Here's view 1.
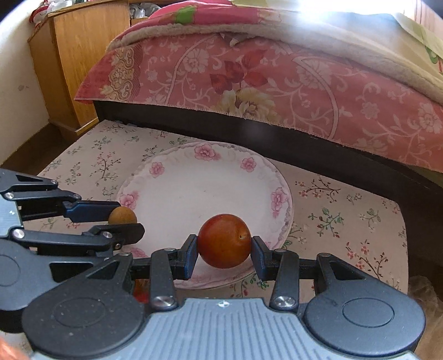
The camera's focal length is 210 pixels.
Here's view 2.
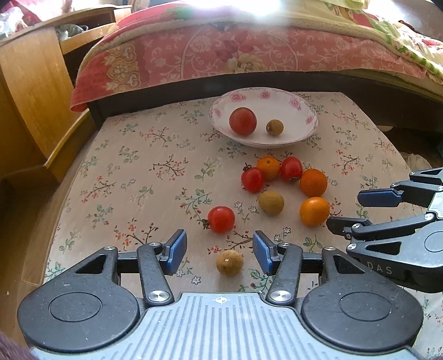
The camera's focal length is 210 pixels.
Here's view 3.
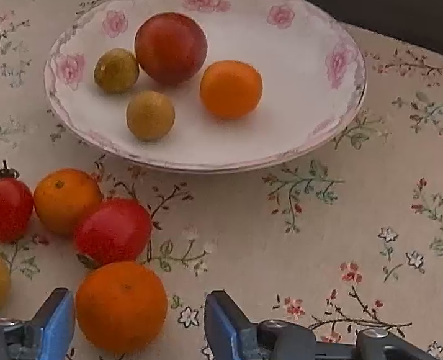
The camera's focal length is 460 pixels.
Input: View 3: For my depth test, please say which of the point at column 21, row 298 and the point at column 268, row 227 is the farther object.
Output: The point at column 268, row 227.
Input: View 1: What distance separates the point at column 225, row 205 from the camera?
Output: Roughly 8.7in from the viewpoint.
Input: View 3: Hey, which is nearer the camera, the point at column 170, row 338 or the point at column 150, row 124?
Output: The point at column 170, row 338 is nearer the lens.
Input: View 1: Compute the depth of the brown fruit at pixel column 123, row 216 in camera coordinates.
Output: Around 6.1in.
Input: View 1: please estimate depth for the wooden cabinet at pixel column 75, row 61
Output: 19.1in from the camera.
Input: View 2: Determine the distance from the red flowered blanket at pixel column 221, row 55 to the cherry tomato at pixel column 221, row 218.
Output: They're about 13.1in apart.
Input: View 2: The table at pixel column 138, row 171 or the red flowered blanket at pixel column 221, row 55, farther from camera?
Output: The red flowered blanket.
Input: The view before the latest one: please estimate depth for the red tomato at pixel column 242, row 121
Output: Somewhere near 11.5in.
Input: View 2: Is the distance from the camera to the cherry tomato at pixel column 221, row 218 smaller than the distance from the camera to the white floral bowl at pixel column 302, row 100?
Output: yep
